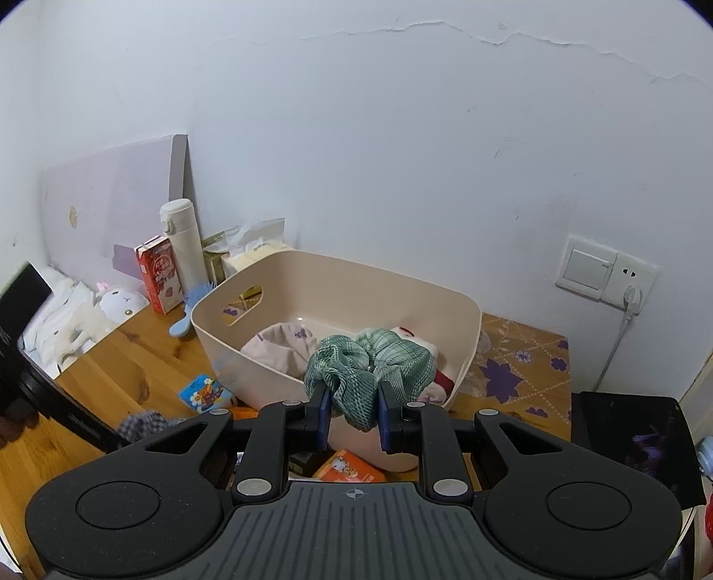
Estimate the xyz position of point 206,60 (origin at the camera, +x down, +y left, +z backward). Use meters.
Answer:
(-0.507, 0.306, -0.477)

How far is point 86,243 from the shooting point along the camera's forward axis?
88.3cm

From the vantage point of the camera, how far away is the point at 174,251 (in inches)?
19.76

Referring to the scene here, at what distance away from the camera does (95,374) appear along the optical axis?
39.1 centimetres

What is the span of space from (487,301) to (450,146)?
25.6cm

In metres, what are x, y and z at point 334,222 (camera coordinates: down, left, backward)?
(-0.154, 0.039, -0.573)

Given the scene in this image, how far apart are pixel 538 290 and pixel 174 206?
2.001 ft

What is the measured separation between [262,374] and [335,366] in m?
0.17

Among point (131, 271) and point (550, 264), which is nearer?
point (550, 264)

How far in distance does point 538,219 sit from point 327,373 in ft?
1.40

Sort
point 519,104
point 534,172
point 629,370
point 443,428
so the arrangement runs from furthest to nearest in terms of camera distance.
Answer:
point 629,370 → point 534,172 → point 519,104 → point 443,428

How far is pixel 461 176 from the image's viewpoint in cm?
43.9

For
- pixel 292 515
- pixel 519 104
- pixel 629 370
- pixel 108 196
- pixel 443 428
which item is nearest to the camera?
pixel 292 515

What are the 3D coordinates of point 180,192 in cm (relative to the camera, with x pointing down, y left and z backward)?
(-26.3, 39.7, -63.5)

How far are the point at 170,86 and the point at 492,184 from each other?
716mm

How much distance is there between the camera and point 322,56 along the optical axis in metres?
0.41

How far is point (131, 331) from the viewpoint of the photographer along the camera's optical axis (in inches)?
18.76

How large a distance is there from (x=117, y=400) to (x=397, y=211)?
0.51 metres

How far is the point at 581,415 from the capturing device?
41.4 centimetres

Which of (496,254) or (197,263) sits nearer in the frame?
(496,254)

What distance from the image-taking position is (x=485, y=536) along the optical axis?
4.3cm

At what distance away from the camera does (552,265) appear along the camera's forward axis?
440mm

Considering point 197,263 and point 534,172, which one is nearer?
point 534,172
